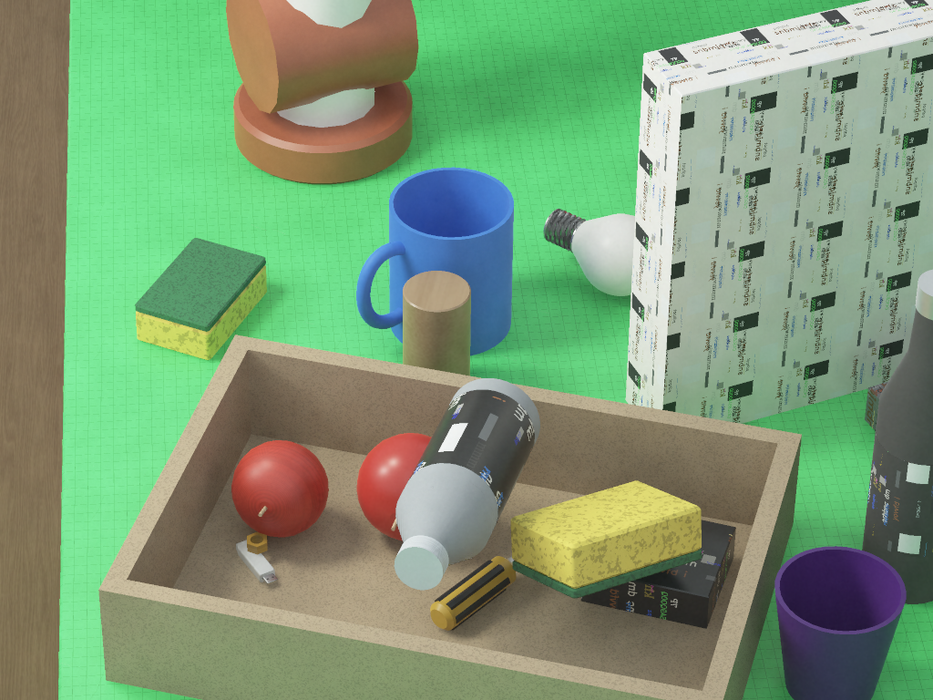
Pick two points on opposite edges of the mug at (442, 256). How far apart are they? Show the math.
Real size ≈ 9.5 cm
Edge pixels: (381, 246), (512, 269)
Size in the image = √((512 - 381)² + (269 - 246)²) = 133 px
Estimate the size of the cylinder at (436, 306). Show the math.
Real size ≈ 6.6 cm
Edge pixels: (436, 271), (436, 369)
Size in the image = 369 - 271 = 98 px
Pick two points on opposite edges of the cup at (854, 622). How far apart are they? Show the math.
Real size ≈ 7.1 cm
Edge pixels: (778, 622), (897, 622)
Size in the image = 897 - 778 = 119 px
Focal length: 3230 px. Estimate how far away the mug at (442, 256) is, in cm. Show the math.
Depth = focal length · real size / size in the image = 3230 · 9.5 / 133 = 230.7 cm
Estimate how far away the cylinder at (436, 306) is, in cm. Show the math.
Depth = focal length · real size / size in the image = 3230 · 6.6 / 98 = 217.5 cm
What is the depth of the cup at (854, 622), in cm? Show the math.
Depth = focal length · real size / size in the image = 3230 · 7.1 / 119 = 192.7 cm
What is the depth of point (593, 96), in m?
2.499
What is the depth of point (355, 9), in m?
2.340
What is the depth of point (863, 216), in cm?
211.6
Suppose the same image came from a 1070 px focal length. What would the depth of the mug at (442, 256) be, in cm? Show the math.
Depth = focal length · real size / size in the image = 1070 · 9.5 / 133 = 76.4 cm
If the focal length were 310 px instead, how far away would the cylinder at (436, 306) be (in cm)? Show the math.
Depth = focal length · real size / size in the image = 310 · 6.6 / 98 = 20.9 cm
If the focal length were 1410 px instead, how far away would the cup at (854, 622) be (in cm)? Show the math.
Depth = focal length · real size / size in the image = 1410 · 7.1 / 119 = 84.1 cm
